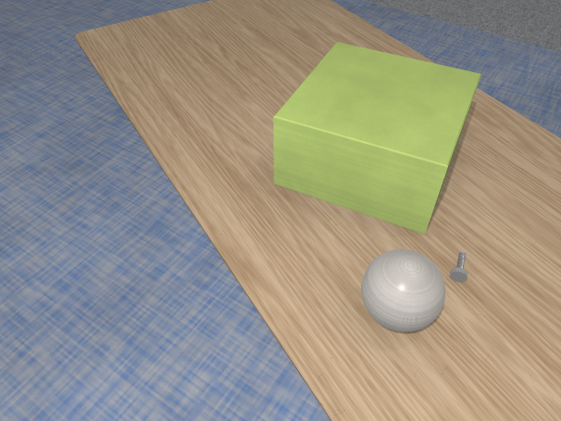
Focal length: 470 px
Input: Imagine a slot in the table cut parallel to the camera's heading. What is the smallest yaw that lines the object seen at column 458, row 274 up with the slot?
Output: roughly 22°
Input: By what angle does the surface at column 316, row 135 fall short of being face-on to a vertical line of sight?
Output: roughly 90°
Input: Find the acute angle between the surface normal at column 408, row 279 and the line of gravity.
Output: roughly 22°
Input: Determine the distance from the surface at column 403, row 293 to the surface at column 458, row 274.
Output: roughly 6.4cm
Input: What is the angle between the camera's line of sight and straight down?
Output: roughly 44°
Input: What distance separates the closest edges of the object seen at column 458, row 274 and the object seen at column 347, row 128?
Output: roughly 2.4cm
